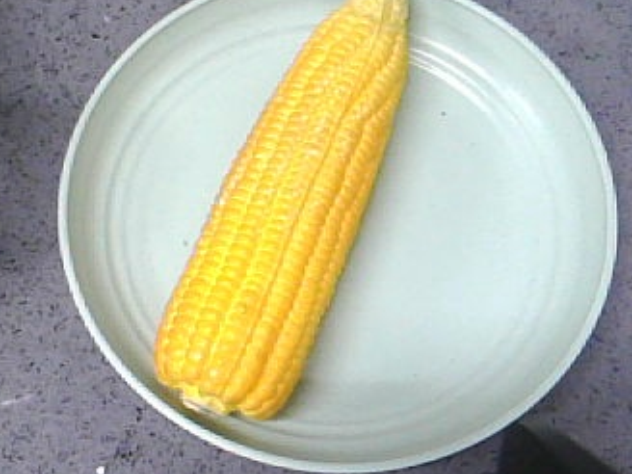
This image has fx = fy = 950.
Prompt: What is the true 3D distance from the spot at pixel [110, 209] to the spot at pixel [307, 278]? Round it.
Response: The actual distance between the spot at pixel [110, 209] and the spot at pixel [307, 278] is close to 3 inches.

Prompt: Can you tell how far the spot at pixel [577, 58] is from the camera? Round it.
Response: In camera coordinates, the spot at pixel [577, 58] has a depth of 16 inches.

Prompt: Looking at this photo, what's the depth of the spot at pixel [340, 361]? Round it.
Response: The distance between the camera and the spot at pixel [340, 361] comes out to 14 inches.

Prompt: Could you estimate how far the spot at pixel [432, 463] is from the camera? Round it.
Response: The picture puts the spot at pixel [432, 463] at a depth of 13 inches.

Prompt: i need the depth for the spot at pixel [307, 278]
Round it.
Response: The spot at pixel [307, 278] lies at roughly 12 inches from the camera.

Prompt: Determine the distance from the spot at pixel [577, 58] to the spot at pixel [449, 399]. Round it.
Response: The distance of the spot at pixel [577, 58] from the spot at pixel [449, 399] is about 6 inches.

